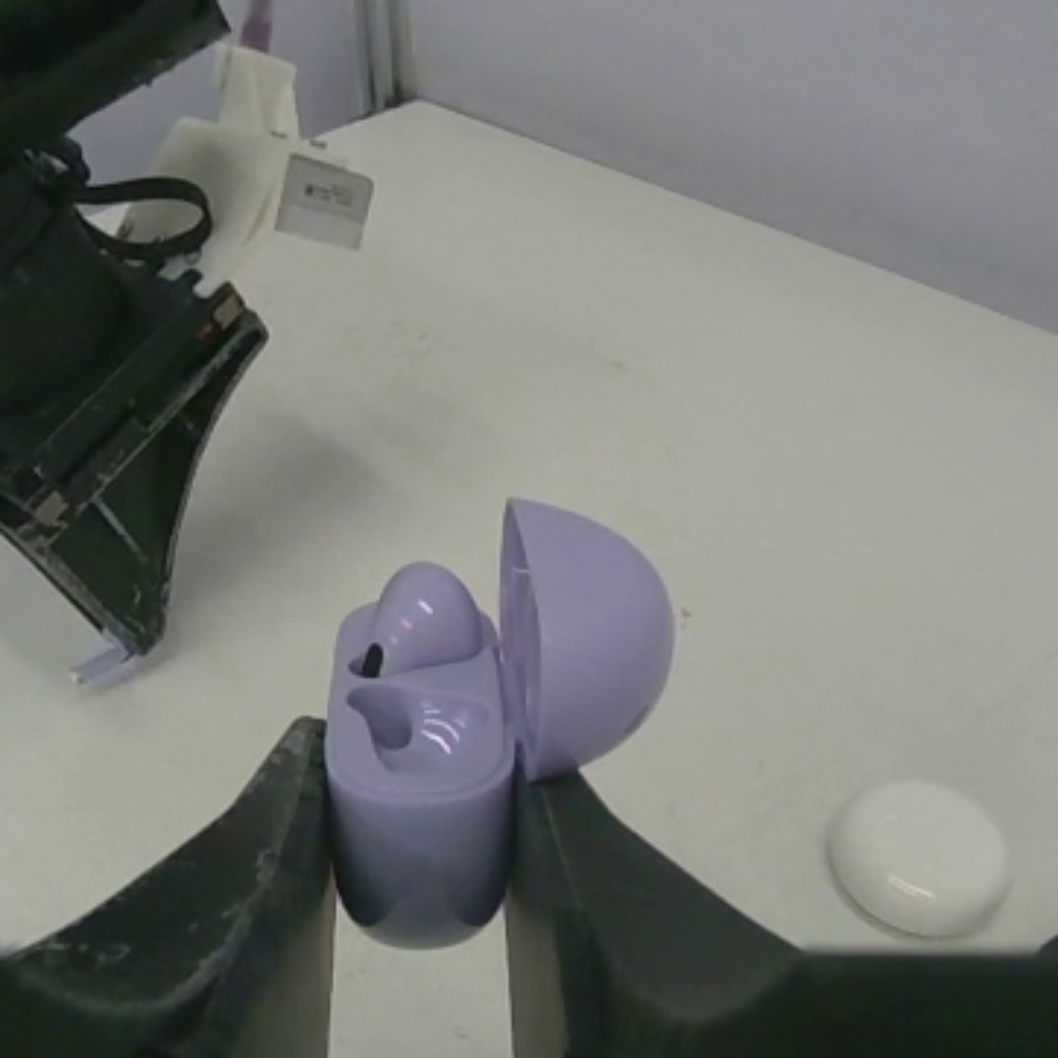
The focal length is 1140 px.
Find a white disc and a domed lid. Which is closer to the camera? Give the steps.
White disc: at (916, 851), depth ≈ 32.2 cm
Domed lid: at (585, 612), depth ≈ 11.5 cm
Comparison: 11.5 < 32.2
Answer: domed lid
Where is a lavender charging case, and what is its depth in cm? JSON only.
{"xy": [442, 708], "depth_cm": 12.5}
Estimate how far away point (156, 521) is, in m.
0.373
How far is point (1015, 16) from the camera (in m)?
0.532
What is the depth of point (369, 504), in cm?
47.8
